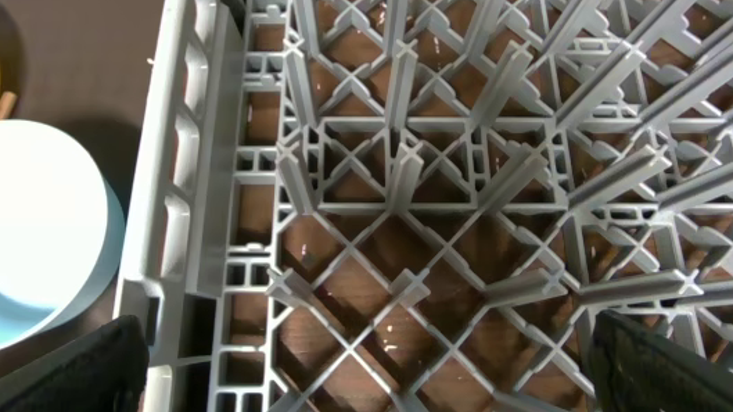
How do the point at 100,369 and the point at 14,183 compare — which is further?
the point at 14,183

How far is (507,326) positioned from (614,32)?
21.6 centimetres

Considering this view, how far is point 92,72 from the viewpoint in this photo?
300mm

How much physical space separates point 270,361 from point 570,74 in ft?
0.843

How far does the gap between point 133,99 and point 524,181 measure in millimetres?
252

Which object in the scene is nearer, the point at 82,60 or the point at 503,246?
the point at 503,246

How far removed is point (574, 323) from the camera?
0.255 metres

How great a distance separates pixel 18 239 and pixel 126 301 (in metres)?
0.151

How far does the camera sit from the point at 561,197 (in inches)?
10.46

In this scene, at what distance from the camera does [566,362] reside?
250 millimetres

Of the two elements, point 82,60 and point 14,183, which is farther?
point 82,60

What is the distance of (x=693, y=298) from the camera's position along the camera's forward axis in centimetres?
24.1

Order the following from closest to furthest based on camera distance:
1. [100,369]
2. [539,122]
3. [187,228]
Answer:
[100,369] → [187,228] → [539,122]

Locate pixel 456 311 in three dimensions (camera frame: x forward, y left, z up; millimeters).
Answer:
(260, -51, -60)

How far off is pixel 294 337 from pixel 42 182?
176 mm

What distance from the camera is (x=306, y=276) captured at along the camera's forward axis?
0.266m

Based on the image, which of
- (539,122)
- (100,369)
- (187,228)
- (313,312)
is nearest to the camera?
(100,369)

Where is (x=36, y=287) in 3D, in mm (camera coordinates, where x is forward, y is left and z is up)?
(257, 191, -47)

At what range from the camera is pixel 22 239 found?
0.864 ft

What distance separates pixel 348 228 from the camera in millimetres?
268

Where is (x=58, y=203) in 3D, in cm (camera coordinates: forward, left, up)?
(26.8, 18.7, 0.2)

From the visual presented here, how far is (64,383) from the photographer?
2.79 inches
